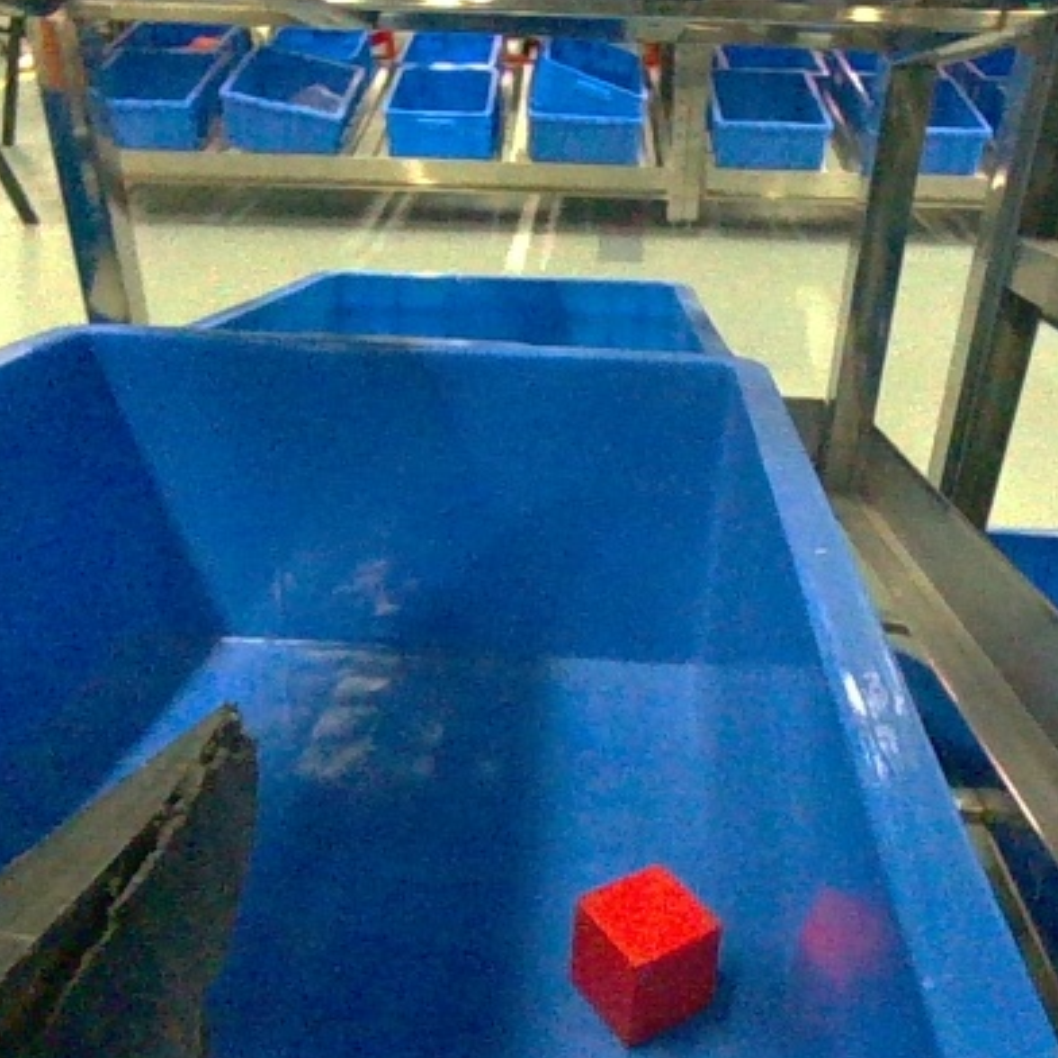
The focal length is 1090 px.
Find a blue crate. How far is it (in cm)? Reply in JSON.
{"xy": [524, 676], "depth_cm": 57.0}
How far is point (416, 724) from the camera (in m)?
0.53
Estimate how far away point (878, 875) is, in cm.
19.0
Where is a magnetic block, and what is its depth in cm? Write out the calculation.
Location: (646, 943)
Edge pixels: (595, 891), (695, 1012)
Apparent span = √((695 - 595)² + (1012 - 891)²) = 157 px
Physical span ≈ 5.0 cm
Depth = focal length · physical span / apparent span = 1090 · 5.0 / 157 = 34.7 cm
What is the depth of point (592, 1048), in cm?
35.3
